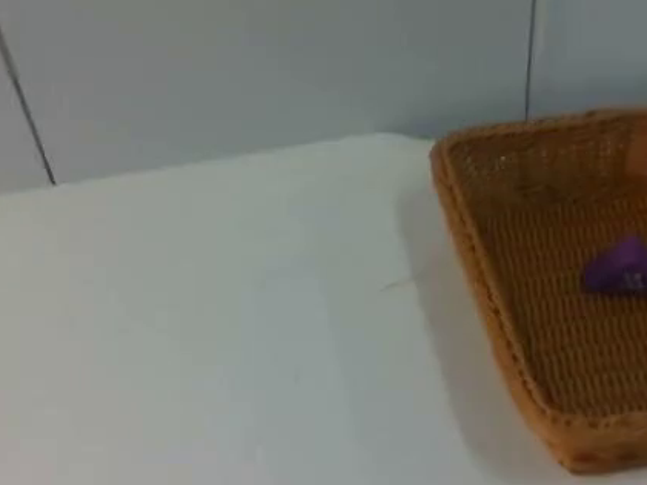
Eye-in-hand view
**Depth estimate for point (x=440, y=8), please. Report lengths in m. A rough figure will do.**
0.76 metres

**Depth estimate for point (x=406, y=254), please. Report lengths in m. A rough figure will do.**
0.69 metres

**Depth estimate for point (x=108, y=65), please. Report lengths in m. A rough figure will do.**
0.76 metres

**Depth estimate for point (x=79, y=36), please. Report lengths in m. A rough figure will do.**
0.74 metres

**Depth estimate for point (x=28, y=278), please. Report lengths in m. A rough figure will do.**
0.70 metres

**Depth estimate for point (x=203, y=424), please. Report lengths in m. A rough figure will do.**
0.58 metres

